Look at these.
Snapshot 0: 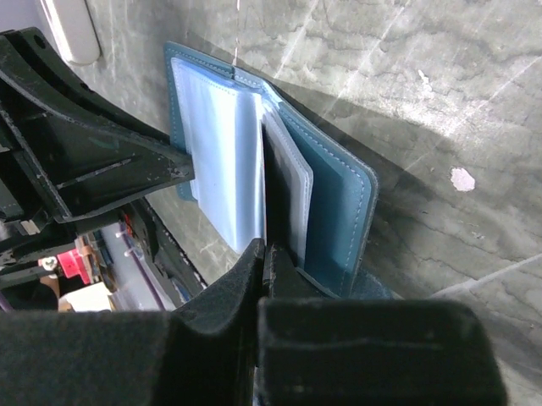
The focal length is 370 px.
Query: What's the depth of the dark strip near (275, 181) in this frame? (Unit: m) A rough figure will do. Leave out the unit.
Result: 0.15
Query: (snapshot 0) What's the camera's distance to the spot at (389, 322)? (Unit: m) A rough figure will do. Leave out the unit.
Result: 0.03
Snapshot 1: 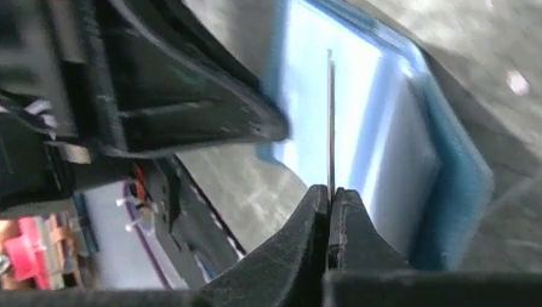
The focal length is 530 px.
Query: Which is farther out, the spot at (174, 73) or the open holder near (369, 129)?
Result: spot at (174, 73)
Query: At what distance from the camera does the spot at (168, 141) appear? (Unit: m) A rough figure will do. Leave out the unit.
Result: 0.28
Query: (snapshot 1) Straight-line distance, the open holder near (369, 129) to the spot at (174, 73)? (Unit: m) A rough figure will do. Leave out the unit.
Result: 0.10
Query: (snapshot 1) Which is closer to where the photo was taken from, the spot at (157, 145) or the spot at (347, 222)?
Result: spot at (347, 222)
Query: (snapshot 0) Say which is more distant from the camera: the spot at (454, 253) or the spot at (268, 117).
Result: spot at (268, 117)
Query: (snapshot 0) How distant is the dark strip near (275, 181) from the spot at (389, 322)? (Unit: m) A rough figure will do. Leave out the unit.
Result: 0.12
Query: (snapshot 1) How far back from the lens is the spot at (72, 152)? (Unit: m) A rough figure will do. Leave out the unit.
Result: 0.26
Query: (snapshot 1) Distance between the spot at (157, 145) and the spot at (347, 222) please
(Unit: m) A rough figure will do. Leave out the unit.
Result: 0.18
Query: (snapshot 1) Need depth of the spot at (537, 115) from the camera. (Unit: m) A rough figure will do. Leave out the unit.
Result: 0.16
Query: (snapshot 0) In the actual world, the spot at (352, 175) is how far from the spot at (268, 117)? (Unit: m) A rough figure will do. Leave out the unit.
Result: 0.05
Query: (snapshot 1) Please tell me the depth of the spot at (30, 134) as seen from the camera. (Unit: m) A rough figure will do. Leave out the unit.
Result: 0.48
